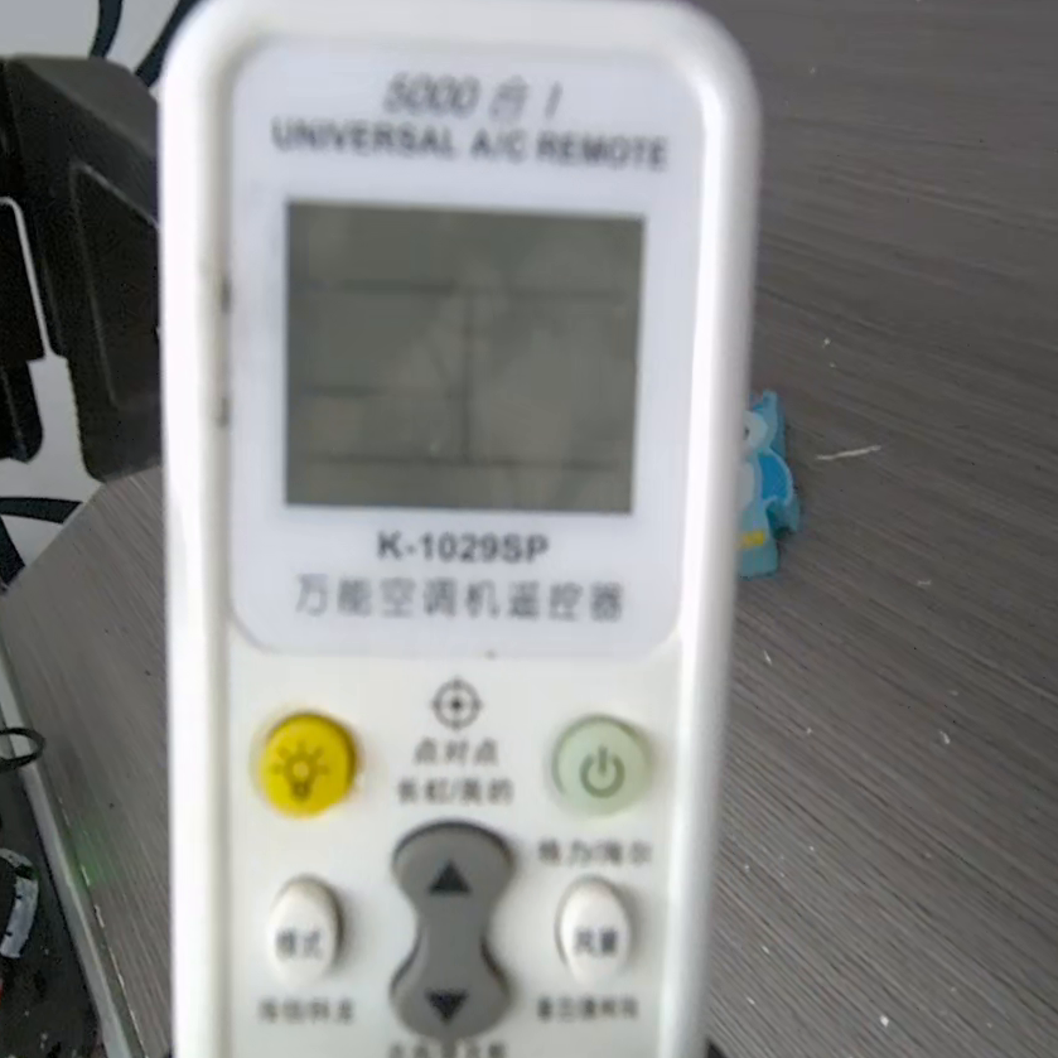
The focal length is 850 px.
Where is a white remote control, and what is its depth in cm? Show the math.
Location: (460, 173)
Edges: (169, 664), (728, 664)
Size in the image = 728 - 169 = 559 px
Physical size ≈ 4.7 cm
Depth = focal length · physical size / size in the image = 850 · 4.7 / 559 = 7.1 cm
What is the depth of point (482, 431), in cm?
6.9
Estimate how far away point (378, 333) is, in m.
0.07
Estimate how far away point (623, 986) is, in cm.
7.5
